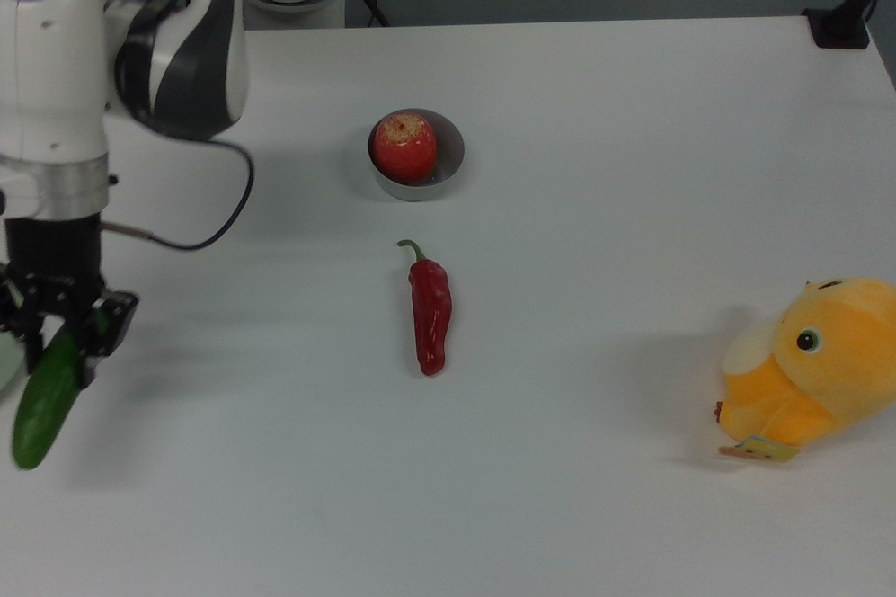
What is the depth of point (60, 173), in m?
0.597
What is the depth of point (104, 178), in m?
0.635
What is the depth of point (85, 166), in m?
0.608
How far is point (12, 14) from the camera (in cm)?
53.9
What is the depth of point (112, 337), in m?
0.694
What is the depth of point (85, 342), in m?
0.705
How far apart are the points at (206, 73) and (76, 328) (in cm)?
24.4
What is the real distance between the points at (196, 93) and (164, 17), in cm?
6.5
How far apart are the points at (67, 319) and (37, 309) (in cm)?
3.2
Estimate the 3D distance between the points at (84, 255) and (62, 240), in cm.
2.5
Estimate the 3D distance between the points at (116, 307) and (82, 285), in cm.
3.3
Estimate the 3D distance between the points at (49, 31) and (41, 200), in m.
0.126
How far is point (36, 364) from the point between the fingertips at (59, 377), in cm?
2.4
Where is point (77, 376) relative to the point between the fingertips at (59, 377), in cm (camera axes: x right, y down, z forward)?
2.3, -0.2, -1.9
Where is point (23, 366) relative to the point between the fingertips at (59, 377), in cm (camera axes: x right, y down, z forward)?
-3.0, -1.0, -0.8
